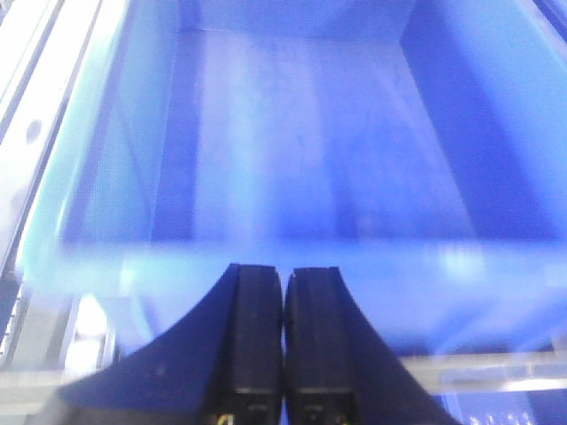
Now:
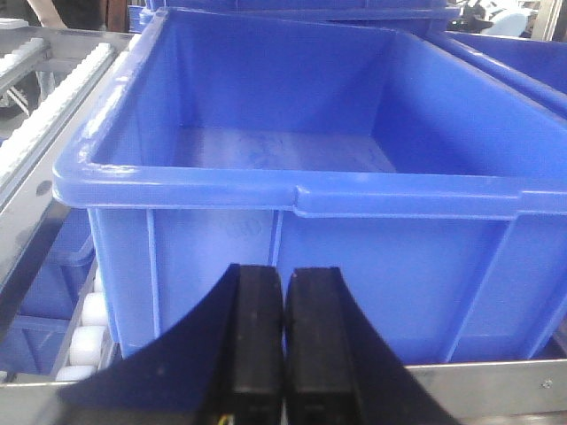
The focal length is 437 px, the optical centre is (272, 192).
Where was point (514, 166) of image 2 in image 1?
[552, 155]
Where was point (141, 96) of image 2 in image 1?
[124, 70]
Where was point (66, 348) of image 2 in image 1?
[76, 319]
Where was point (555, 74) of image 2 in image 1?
out of view
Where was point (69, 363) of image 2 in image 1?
[80, 335]
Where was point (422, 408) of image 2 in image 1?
on the gripper
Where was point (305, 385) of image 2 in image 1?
on the gripper
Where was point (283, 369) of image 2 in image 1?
on the gripper
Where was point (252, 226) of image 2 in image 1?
hidden
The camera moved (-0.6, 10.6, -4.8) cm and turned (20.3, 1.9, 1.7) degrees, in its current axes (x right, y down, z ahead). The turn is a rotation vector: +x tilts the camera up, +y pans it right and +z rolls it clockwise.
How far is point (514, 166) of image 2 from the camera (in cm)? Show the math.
In image 1: (552, 155)
Lens distortion: small
Without the rotation = (552, 155) rotated by (-20.3, -1.9, -1.7) degrees = (541, 304)
Disparity in y = 304 - 166 = 138 px
Pixels from centre = 304 - 192 = 112 px
Depth = (focal length * move down - pixels from centre * move ahead) / disparity = (437 * 10.6 - 112 * (-4.8)) / 138 = (4632.2 - (-537.6)) / 138 = 5169.8 / 138 = 37.5 cm
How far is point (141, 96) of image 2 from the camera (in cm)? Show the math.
In image 1: (124, 70)
Lens distortion: small
Without the rotation = (124, 70) rotated by (-20.3, -1.9, -1.7) degrees = (111, 232)
Disparity in y = 232 - 96 = 136 px
Pixels from centre = 232 - 192 = 40 px
Depth = (focal length * move down - pixels from centre * move ahead) / disparity = (437 * 10.6 - 40 * (-4.8)) / 136 = (4632.2 - (-192)) / 136 = 4824.2 / 136 = 35.5 cm
